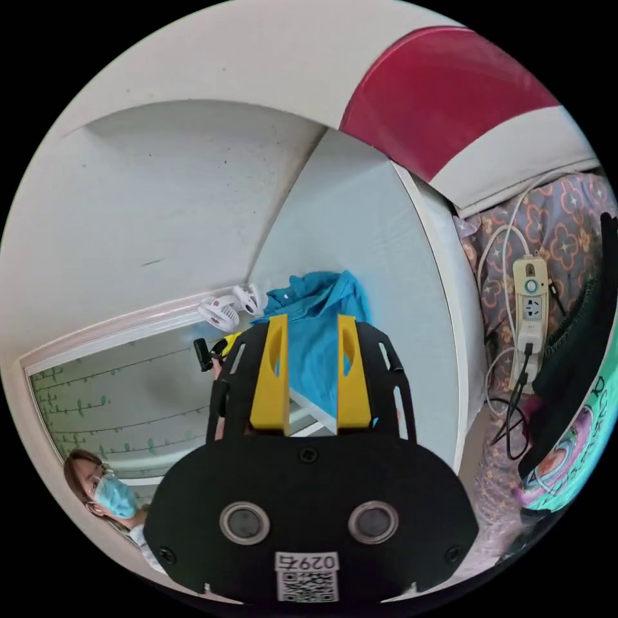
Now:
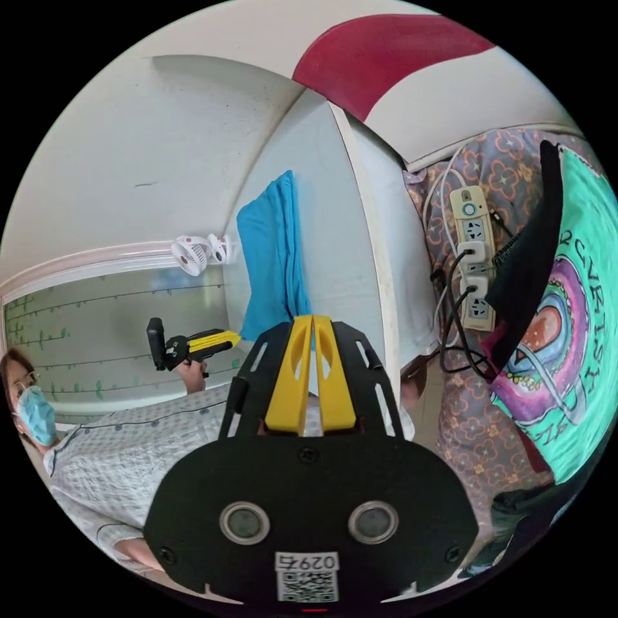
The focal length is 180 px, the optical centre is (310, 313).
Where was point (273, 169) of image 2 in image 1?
[311, 243]
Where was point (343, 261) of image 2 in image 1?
[426, 404]
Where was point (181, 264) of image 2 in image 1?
[213, 323]
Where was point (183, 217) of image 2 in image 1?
[204, 277]
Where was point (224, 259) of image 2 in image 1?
[256, 310]
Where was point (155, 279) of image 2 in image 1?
[188, 336]
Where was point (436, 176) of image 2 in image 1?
[494, 229]
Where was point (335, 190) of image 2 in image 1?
[423, 332]
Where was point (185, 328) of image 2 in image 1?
hidden
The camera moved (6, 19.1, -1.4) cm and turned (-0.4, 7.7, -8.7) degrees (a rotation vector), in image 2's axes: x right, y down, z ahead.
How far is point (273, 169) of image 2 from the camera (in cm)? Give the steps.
In image 1: (311, 243)
Lens distortion: too large to triangulate
Depth ≈ 32.4 cm
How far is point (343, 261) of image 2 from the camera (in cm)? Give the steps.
In image 1: (426, 404)
Lens distortion: too large to triangulate
Depth ≈ 21.0 cm
